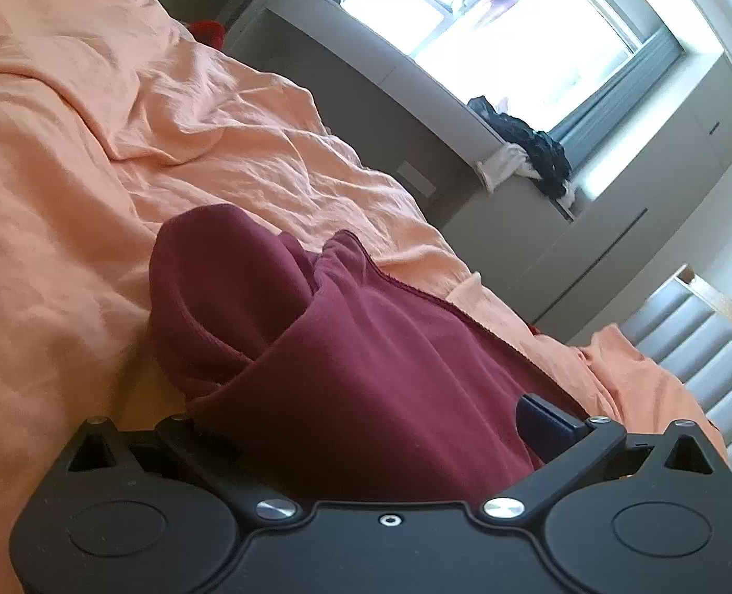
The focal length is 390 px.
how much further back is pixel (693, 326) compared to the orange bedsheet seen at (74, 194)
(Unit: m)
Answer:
I'd say 0.96 m.
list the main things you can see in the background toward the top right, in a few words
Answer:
window, black and white clothes, grey cabinets
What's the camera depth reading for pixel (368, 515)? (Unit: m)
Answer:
About 0.06 m.
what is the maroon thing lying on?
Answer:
orange bedding
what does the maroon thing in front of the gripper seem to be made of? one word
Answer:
fabric
